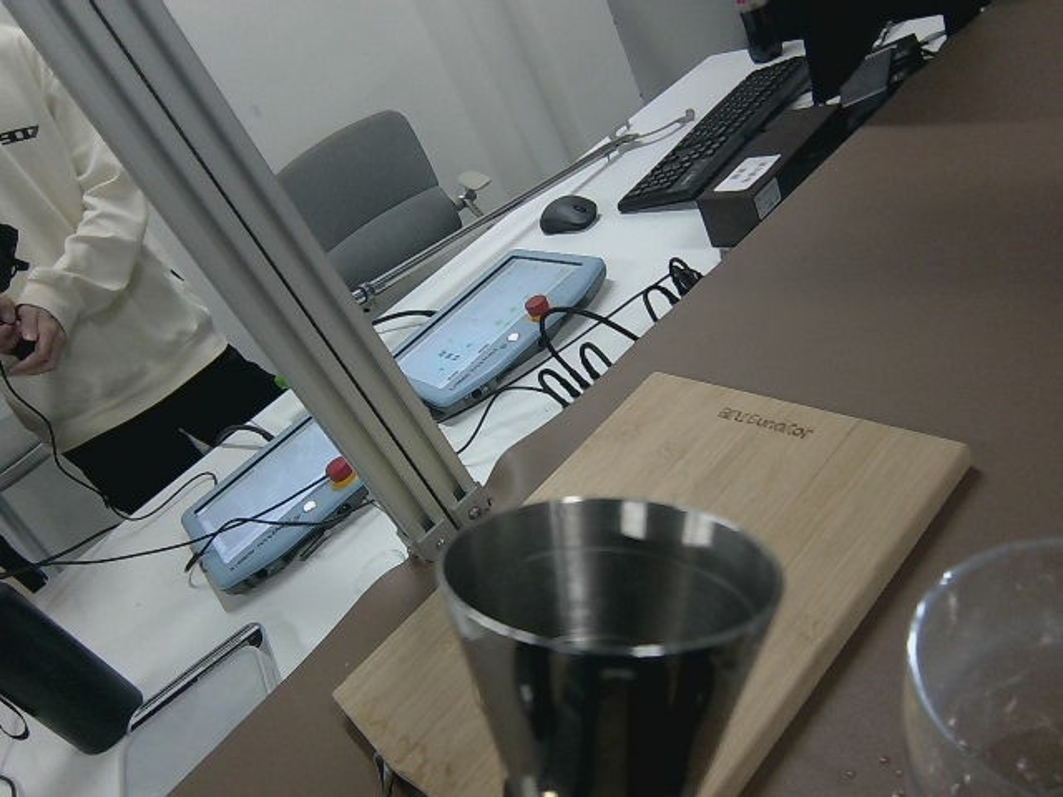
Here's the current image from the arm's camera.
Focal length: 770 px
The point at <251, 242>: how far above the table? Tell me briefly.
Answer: It's 25.7 cm up.
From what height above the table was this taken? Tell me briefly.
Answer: It's 35.6 cm up.
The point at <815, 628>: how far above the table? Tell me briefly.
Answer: It's 1.7 cm up.
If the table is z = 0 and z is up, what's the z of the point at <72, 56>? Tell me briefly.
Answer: Its height is 37.6 cm.
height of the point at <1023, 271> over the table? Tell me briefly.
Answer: It's 0.0 cm up.
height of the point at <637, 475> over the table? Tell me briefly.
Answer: It's 1.6 cm up.
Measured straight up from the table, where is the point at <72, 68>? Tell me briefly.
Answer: Its height is 37.2 cm.
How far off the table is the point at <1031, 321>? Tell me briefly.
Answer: Its height is 0.0 cm.
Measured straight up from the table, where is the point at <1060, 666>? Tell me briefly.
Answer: Its height is 16.8 cm.
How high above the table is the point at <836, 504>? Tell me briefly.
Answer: Its height is 1.7 cm.
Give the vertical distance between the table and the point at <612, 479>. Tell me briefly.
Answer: Its height is 1.6 cm.
